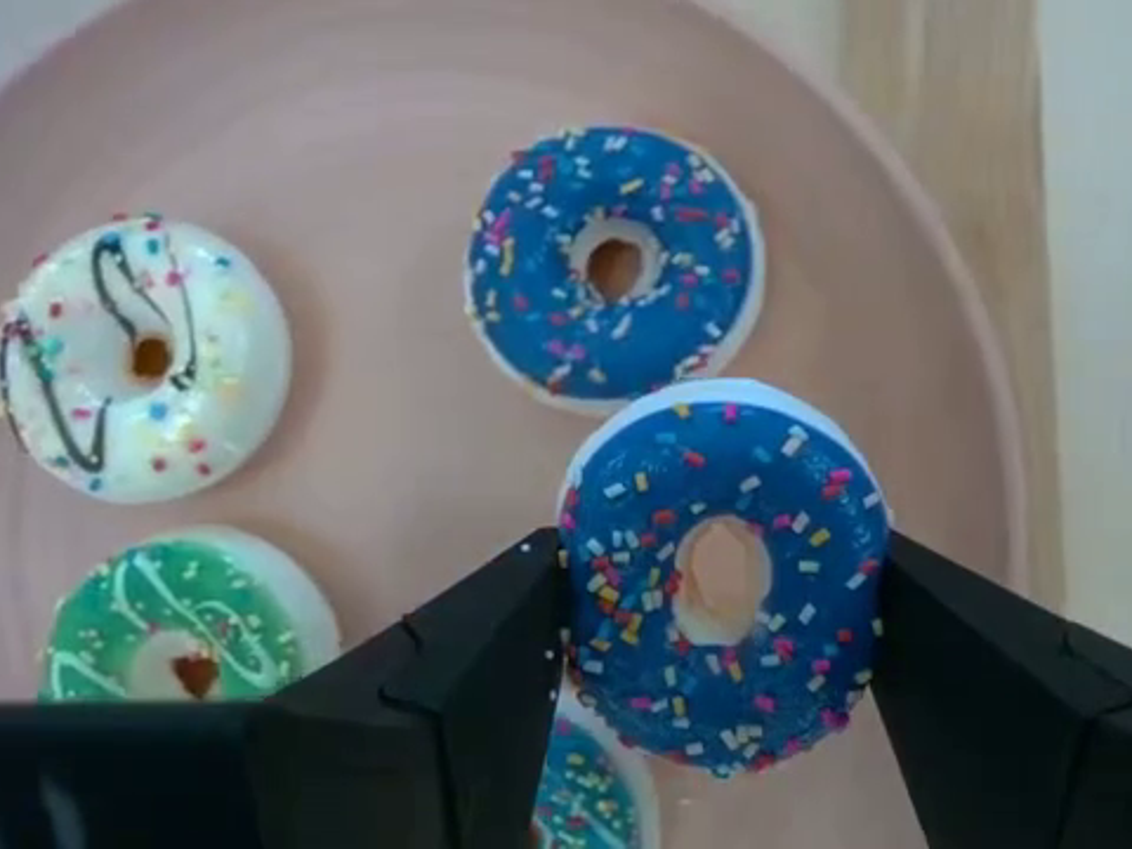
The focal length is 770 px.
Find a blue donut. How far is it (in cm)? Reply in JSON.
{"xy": [607, 185], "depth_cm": 12.3}
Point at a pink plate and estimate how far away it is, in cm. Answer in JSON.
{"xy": [314, 121], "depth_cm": 13.4}
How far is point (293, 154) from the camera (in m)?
0.14
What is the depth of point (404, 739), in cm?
5.3
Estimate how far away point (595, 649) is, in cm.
9.4
